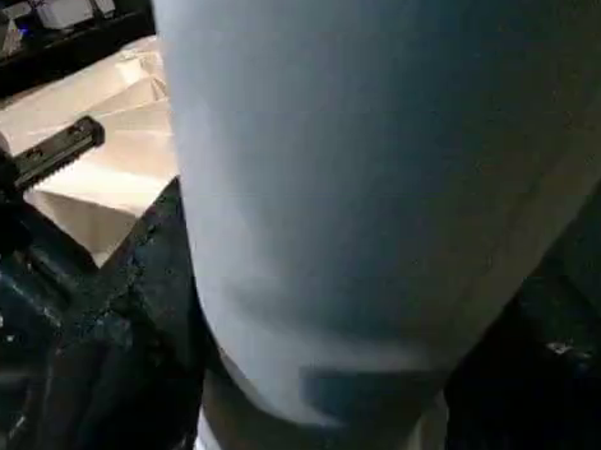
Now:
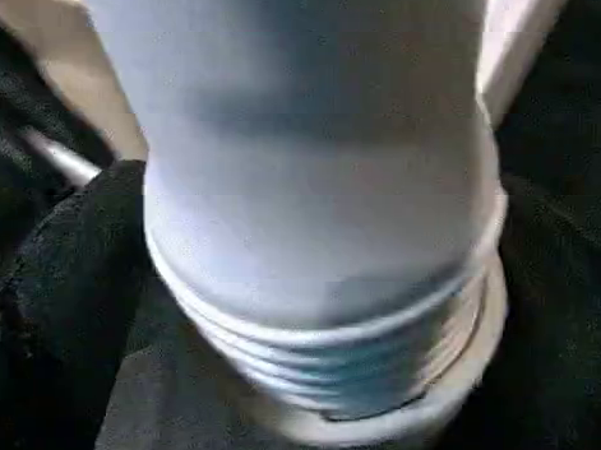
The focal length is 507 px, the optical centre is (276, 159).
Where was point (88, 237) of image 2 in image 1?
on the gripper
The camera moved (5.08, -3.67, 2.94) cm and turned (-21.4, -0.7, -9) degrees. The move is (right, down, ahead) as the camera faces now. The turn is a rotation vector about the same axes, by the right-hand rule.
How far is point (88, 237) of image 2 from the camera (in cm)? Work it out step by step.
In image 1: it moves with the camera, so can't triangulate
Depth ≈ 7.7 cm
